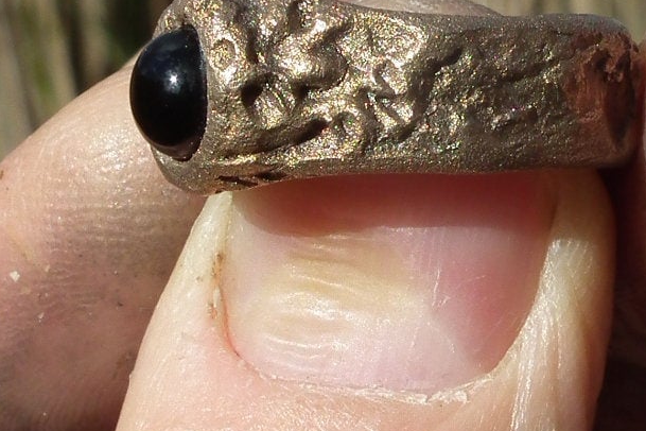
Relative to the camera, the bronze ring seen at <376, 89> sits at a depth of 10 centimeters.
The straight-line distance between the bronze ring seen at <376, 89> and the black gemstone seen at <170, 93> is 1 centimeter.
